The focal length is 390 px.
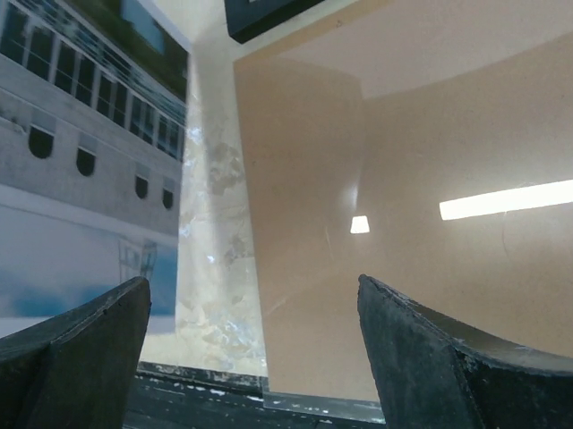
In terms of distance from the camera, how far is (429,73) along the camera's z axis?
28.0 centimetres

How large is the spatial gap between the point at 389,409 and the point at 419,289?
174 mm

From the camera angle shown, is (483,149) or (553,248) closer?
(553,248)

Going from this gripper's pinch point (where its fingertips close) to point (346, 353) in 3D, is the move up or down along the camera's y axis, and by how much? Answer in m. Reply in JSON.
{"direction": "down", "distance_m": 0.079}

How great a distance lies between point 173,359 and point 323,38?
0.343 meters

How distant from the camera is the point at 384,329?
0.119 m

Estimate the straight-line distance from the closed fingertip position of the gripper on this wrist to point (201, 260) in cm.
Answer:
24.9

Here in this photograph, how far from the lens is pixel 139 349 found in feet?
0.436

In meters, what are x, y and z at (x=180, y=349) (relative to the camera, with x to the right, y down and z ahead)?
(-0.111, 0.141, 0.395)

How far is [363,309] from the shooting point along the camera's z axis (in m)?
0.142

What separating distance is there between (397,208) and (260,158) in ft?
0.434

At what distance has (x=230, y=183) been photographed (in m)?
0.371

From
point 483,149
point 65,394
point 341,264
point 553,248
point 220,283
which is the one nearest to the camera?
point 65,394

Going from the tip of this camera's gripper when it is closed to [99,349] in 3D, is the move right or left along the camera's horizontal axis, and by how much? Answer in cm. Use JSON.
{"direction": "left", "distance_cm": 3.6}

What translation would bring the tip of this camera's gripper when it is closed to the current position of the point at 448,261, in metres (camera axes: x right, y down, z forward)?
(0.122, 0.003, 0.122)

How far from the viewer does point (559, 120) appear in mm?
241

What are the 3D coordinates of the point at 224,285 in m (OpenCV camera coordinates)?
(-0.060, 0.068, 0.369)

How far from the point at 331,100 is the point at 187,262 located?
21.2cm

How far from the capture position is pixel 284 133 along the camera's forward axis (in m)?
0.341

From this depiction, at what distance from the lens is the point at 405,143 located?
11.29 inches

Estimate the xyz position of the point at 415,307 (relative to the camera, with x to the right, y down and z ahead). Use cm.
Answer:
(3.6, 2.6, 11.2)

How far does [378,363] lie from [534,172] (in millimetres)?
185

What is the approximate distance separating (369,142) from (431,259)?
0.097 meters

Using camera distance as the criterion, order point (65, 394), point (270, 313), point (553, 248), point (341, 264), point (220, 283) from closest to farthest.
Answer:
1. point (65, 394)
2. point (553, 248)
3. point (341, 264)
4. point (270, 313)
5. point (220, 283)

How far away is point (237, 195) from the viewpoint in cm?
36.6

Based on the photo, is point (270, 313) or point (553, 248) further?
point (270, 313)

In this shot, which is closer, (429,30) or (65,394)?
(65,394)
